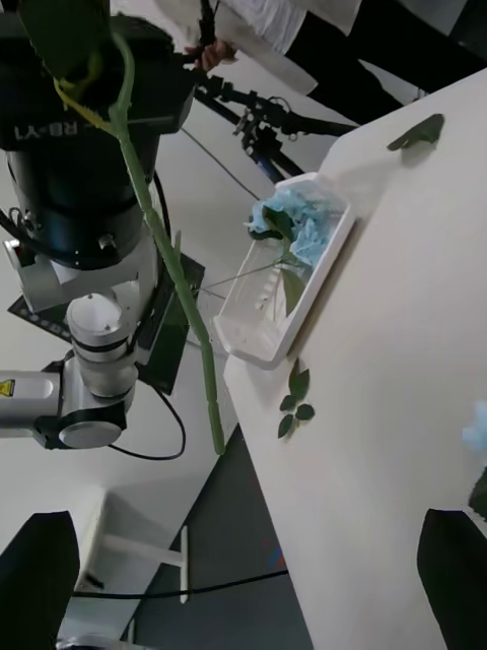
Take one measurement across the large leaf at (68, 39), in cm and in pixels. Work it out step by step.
Actual size ≈ 3.1 cm
Endpoints: (29, 39), (105, 39)
Size in pixels = 105 − 29 = 76 px
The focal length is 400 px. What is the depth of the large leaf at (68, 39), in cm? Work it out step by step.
Distance from the camera = focal length × actual size ÷ size in pixels = 400 × 3.1 ÷ 76 = 16.3 cm
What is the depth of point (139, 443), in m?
2.89
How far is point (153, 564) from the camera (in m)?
2.99
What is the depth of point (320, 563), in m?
0.47
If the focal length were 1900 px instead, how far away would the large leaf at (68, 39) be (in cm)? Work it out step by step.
Distance from the camera = focal length × actual size ÷ size in pixels = 1900 × 3.1 ÷ 76 = 77.5 cm
